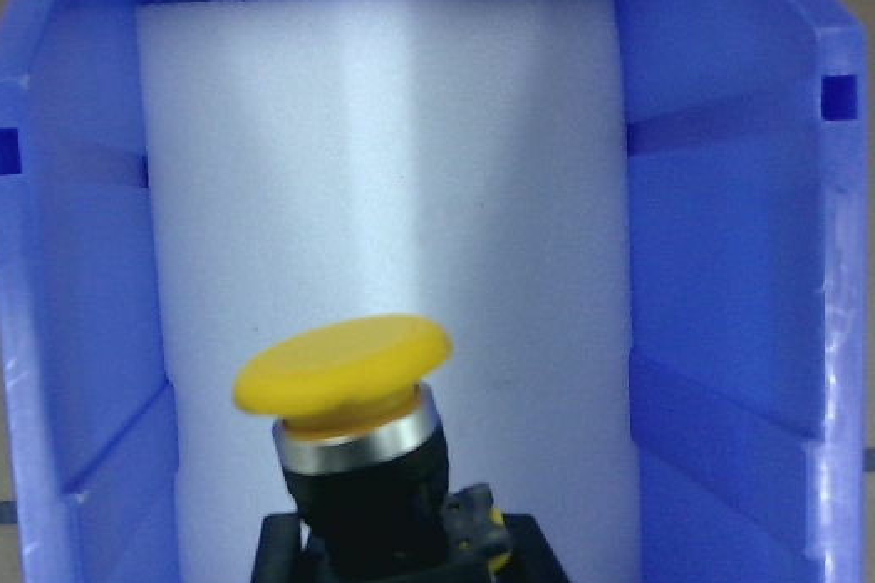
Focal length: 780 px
The yellow button is how far from the camera? Answer in millimetres.
Answer:
~142 mm.
In the real world, how long is the yellow button? Answer in millimetres.
Answer:
~43 mm.
